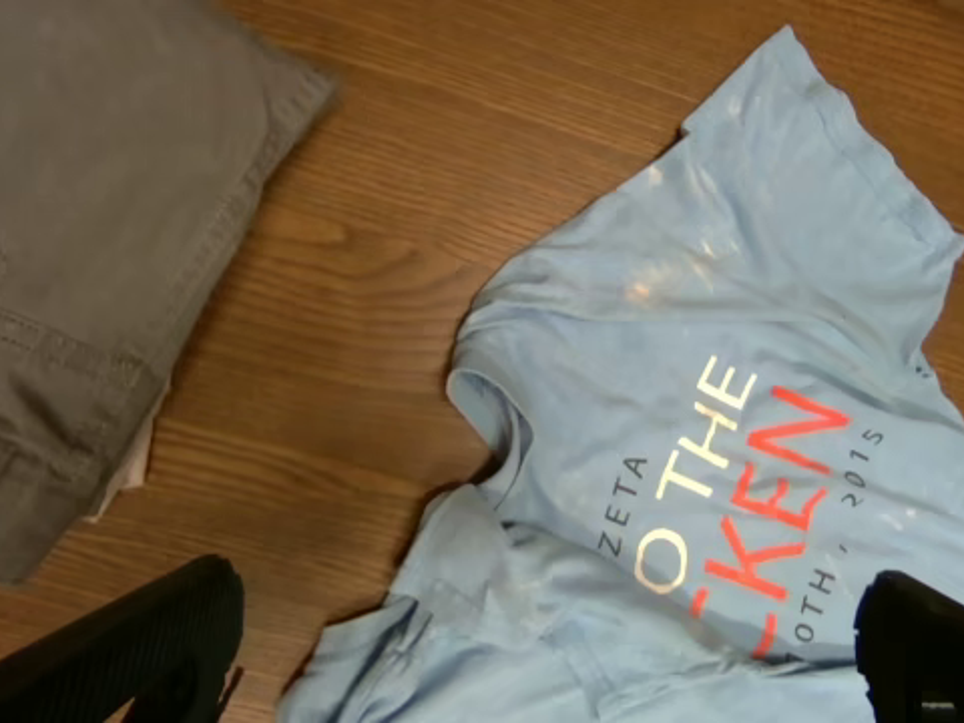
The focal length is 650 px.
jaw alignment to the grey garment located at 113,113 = Left 0.18 m and up 0.05 m
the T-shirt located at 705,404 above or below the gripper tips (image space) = Above
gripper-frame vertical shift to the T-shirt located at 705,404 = Down 0.12 m
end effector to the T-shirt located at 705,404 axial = 0.27 m
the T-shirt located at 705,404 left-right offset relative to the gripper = Right 0.09 m
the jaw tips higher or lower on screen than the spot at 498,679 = Higher
